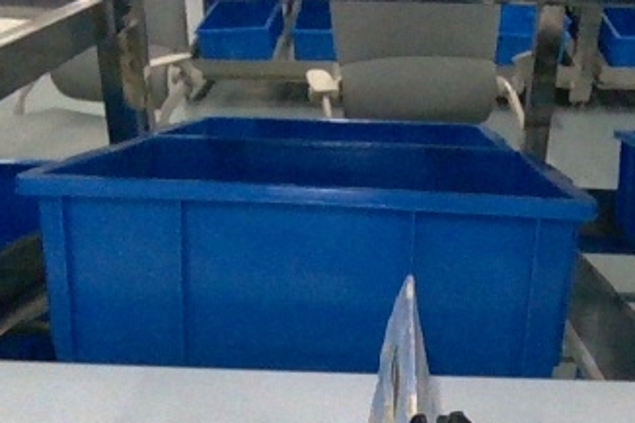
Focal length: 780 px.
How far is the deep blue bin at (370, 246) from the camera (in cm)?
63.6
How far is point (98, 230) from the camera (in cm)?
63.5
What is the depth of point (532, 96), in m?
1.177
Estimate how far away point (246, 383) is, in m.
0.580
